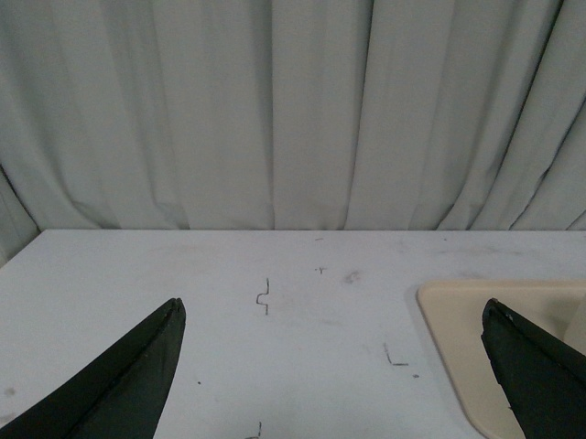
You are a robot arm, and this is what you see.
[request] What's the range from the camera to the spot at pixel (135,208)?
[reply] about 58.1 cm
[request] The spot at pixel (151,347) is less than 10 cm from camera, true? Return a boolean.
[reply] true
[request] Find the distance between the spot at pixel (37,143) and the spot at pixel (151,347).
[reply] about 56.5 cm
